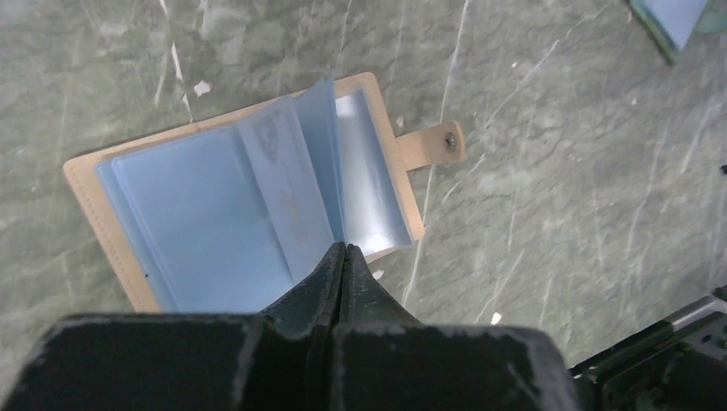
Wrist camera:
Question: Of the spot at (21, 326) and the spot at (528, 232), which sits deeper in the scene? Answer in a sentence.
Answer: Comparing the spot at (21, 326) with the spot at (528, 232), the object at greater depth is the spot at (528, 232).

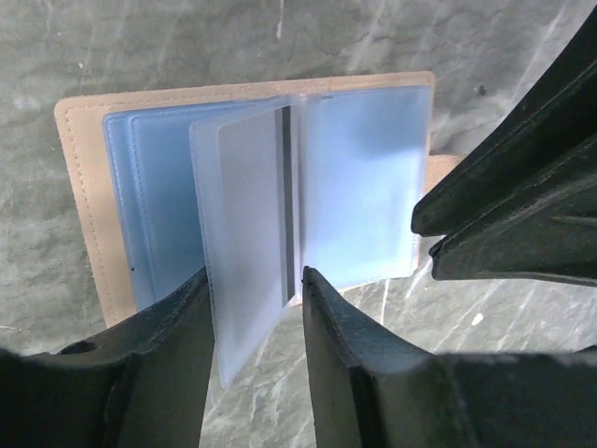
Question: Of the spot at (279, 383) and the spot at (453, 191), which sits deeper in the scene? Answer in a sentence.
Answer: Comparing the spot at (279, 383) with the spot at (453, 191), the object at greater depth is the spot at (279, 383).

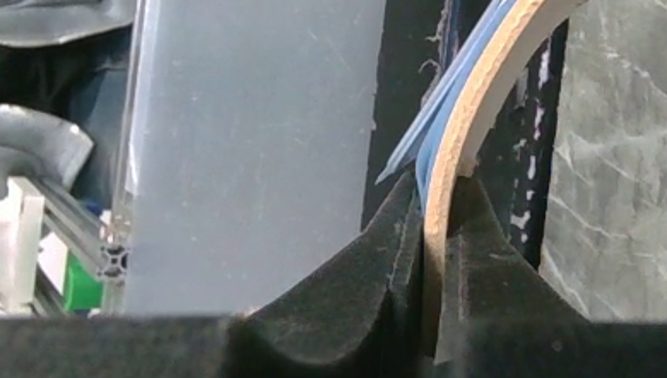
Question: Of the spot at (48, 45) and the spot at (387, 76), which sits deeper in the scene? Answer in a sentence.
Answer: Comparing the spot at (48, 45) with the spot at (387, 76), the object at greater depth is the spot at (48, 45).

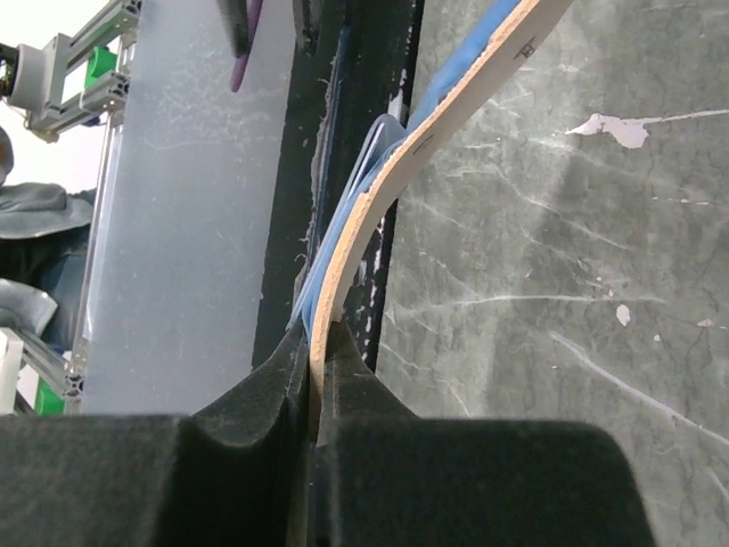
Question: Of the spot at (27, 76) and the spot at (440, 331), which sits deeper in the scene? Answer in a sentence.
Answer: Comparing the spot at (27, 76) with the spot at (440, 331), the object at greater depth is the spot at (27, 76).

